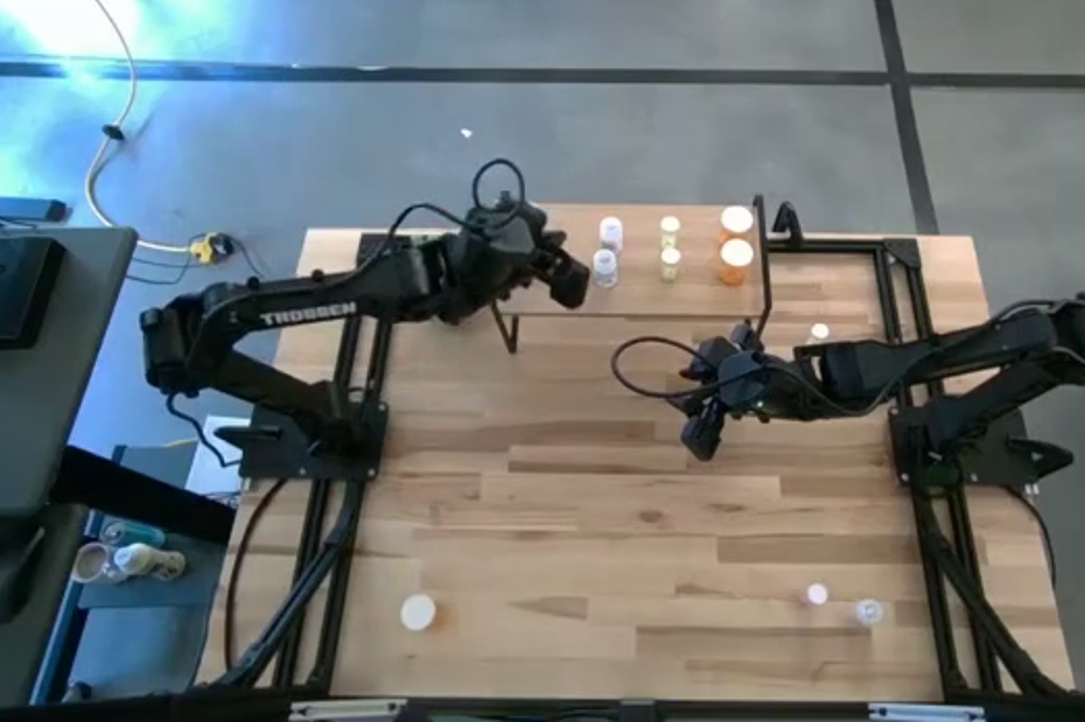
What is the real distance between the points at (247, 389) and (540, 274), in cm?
37.1
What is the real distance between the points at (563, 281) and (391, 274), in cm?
20.7
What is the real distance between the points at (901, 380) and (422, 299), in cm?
52.3
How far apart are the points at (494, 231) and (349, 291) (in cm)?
16.6
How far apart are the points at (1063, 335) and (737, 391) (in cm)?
35.1
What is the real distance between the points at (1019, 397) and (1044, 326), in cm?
15.9
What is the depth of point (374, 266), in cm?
72.1
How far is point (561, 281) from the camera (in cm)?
82.6
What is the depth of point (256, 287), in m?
0.677
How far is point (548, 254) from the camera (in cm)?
83.6
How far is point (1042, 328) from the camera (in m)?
0.654
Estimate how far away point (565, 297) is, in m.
0.836
